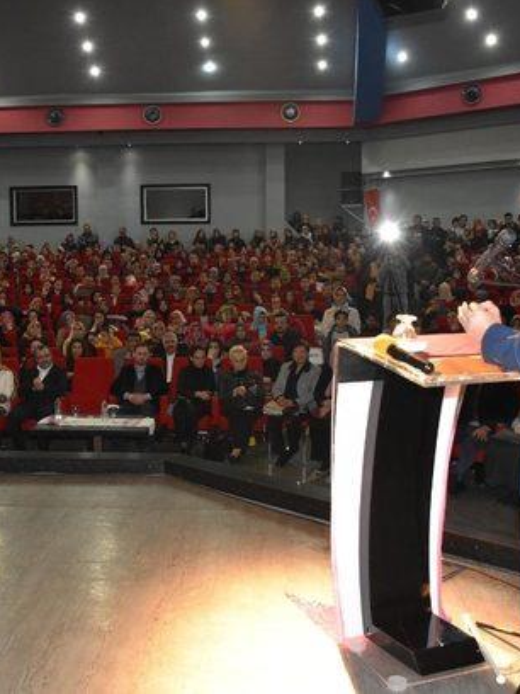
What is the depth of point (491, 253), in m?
2.195
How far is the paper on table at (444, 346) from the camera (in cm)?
235.7
